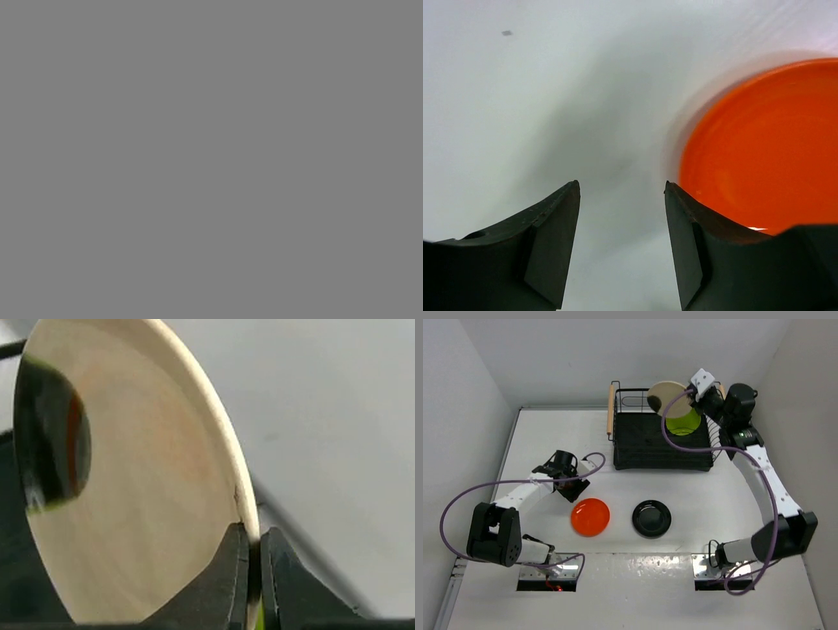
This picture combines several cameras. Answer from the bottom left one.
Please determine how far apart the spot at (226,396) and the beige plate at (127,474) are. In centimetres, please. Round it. 44 centimeters
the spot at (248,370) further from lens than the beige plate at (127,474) Yes
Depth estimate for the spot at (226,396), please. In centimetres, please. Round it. 63 centimeters
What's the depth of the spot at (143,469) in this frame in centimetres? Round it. 19 centimeters
